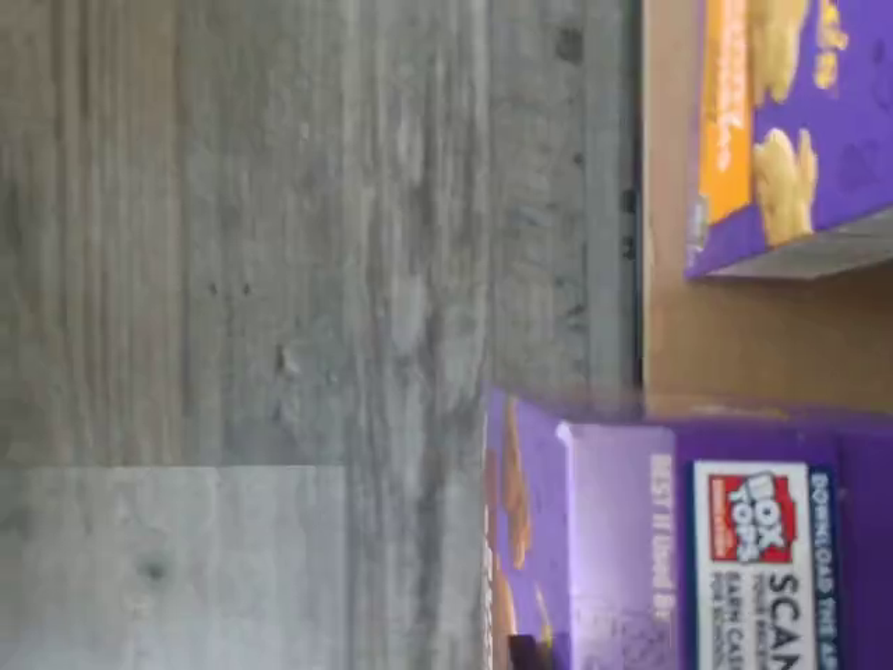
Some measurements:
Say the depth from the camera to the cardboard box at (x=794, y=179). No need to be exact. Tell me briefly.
Estimated at 0.23 m.

